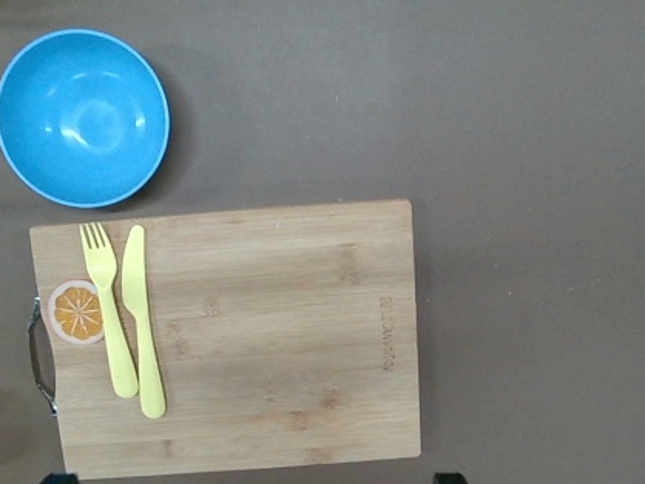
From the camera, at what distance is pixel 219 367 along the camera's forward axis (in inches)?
20.80

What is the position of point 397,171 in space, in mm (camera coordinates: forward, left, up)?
(528, -65, 61)

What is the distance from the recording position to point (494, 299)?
54.8cm

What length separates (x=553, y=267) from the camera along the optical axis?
547mm

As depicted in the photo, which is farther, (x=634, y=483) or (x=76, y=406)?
(x=634, y=483)

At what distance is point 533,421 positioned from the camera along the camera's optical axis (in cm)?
56.5

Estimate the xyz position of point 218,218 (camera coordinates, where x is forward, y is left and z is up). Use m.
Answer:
(0.511, 0.090, 0.020)

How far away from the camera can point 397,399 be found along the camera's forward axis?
1.773 feet

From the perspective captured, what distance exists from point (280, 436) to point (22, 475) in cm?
25.0

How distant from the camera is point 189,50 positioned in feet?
1.66

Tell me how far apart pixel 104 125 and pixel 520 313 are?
0.40m

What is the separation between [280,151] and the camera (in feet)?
1.71

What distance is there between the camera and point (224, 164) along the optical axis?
1.702 ft

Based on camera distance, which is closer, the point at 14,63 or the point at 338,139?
the point at 14,63

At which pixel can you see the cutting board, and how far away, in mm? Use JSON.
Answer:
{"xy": [261, 332], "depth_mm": 525}

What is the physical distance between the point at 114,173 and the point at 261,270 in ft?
0.48

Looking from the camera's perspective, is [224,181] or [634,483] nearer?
[224,181]

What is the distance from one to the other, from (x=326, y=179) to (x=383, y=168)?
0.05 m
